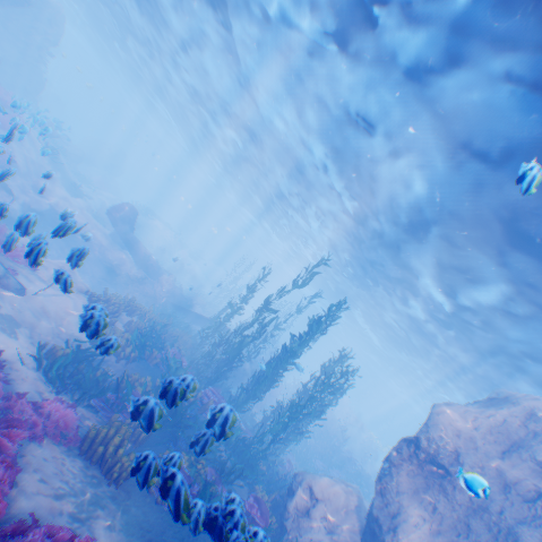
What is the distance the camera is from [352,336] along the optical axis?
2410 inches

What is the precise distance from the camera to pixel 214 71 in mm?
22591

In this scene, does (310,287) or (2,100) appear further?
(310,287)

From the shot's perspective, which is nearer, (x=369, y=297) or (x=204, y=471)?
(x=204, y=471)

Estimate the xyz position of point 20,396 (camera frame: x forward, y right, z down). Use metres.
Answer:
(7.79, -5.29, 2.69)

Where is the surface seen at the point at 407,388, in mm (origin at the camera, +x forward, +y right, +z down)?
(54386, 21362, 18358)

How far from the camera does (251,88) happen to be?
19.9 meters

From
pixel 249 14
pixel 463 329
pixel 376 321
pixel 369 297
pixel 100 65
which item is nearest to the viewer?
pixel 249 14

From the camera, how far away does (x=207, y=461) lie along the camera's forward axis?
10890mm

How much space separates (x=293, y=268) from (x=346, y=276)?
79.8ft

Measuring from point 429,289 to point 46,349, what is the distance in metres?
18.1

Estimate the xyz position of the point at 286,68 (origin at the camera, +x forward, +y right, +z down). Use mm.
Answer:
(15536, 701, -8355)

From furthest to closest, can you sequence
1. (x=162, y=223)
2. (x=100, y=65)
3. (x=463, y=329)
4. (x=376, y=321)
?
1. (x=100, y=65)
2. (x=162, y=223)
3. (x=376, y=321)
4. (x=463, y=329)

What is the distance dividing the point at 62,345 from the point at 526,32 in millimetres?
14358

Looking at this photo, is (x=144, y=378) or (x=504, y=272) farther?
(x=504, y=272)

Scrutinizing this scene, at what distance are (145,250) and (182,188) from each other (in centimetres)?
4653

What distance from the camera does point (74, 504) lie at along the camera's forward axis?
6087 millimetres

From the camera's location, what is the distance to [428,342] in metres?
27.7

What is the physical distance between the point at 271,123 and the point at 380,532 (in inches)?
780

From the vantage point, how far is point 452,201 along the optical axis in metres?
12.8

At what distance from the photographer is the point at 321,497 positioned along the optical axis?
1062 centimetres

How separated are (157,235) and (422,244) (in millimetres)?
31178

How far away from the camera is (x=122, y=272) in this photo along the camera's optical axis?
24093 mm
